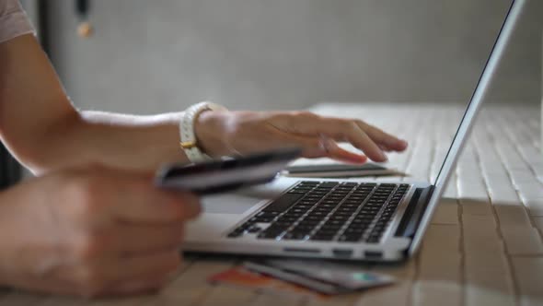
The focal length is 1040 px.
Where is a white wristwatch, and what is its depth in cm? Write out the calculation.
Pixel: (190, 130)
Endpoints: (189, 159), (201, 102)
Span in the image = √((201 − 189)² + (159 − 102)²) = 58 px
Actual span ≈ 4.9 cm
Depth = focal length × actual span ÷ span in the image = 1040 × 4.9 ÷ 58 = 87.9 cm
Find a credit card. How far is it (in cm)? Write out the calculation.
Pixel: (328, 274)
Endpoints: (247, 263), (394, 281)
Span in the image = √((394 − 247)² + (281 − 263)²) = 148 px
Actual span ≈ 8.3 cm
Depth = focal length × actual span ÷ span in the image = 1040 × 8.3 ÷ 148 = 58.3 cm
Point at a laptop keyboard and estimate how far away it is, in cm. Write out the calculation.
Pixel: (328, 212)
Endpoints: (228, 234), (399, 201)
Span in the image = √((399 − 228)² + (234 − 201)²) = 174 px
Actual span ≈ 11.4 cm
Depth = focal length × actual span ÷ span in the image = 1040 × 11.4 ÷ 174 = 68.1 cm
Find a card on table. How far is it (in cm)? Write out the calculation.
Pixel: (259, 282)
Endpoints: (210, 276), (326, 296)
Span in the image = √((326 − 210)² + (296 − 276)²) = 118 px
Actual span ≈ 6.5 cm
Depth = focal length × actual span ÷ span in the image = 1040 × 6.5 ÷ 118 = 57.3 cm
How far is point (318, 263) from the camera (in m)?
0.607
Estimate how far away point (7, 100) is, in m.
0.901
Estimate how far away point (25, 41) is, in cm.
91.5
